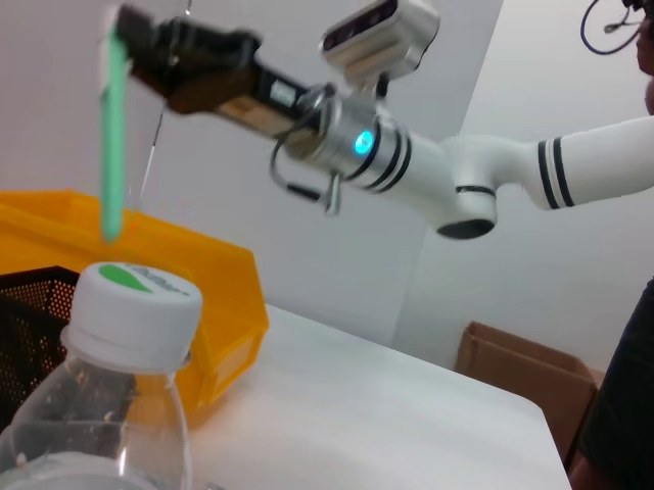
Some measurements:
Please tell me the depth of point column 525, row 94 as seen from the camera. (Unit: cm) A rough figure will do. 238 centimeters.
I want to know how far the cardboard box at column 510, row 368 is from the camera. (Unit: cm) A rough figure will do. 233 centimeters.
For my depth test, please say which of point column 241, row 411 and point column 92, row 22 is the farther object. Point column 92, row 22.
which is nearer, point column 69, row 349 or point column 287, row 306 Point column 69, row 349.
